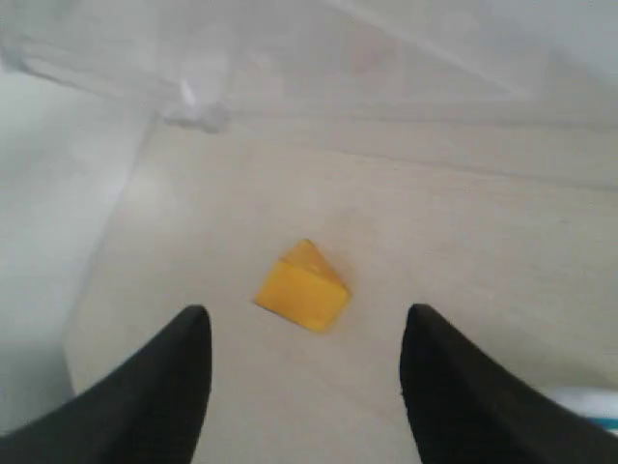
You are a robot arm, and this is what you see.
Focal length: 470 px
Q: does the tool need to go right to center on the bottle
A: Yes
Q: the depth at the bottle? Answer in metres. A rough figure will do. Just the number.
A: 0.17
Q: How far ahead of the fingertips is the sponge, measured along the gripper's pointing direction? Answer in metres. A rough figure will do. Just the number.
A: 0.15
